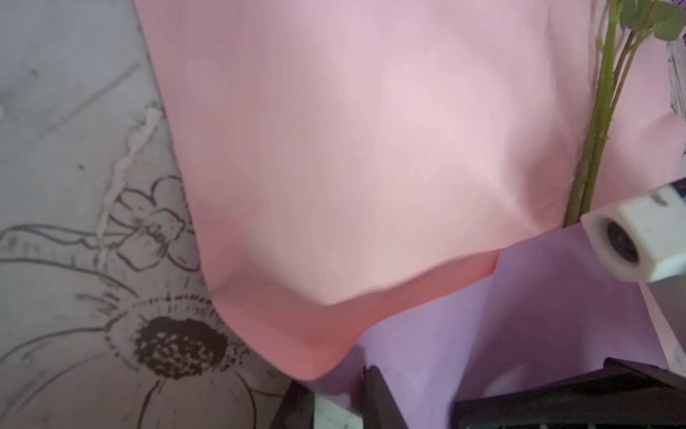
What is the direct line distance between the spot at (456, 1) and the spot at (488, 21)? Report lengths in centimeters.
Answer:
2.4
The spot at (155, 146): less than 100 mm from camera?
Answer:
Yes
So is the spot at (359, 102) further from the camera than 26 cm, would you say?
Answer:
No
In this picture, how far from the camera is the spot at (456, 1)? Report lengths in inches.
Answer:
5.2
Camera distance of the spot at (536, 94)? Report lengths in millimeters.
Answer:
167
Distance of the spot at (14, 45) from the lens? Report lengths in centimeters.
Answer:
6.3
